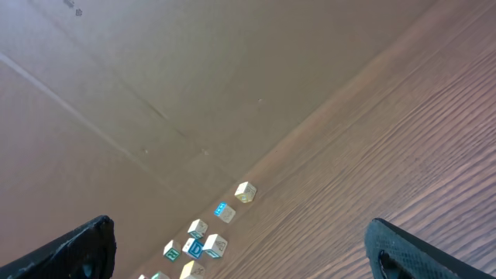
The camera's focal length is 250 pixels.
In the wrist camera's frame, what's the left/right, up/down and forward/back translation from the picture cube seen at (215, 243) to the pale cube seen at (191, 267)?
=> 4.1 centimeters left, 3.6 centimeters down and 1.8 centimeters back
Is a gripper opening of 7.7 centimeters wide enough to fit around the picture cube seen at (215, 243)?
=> yes
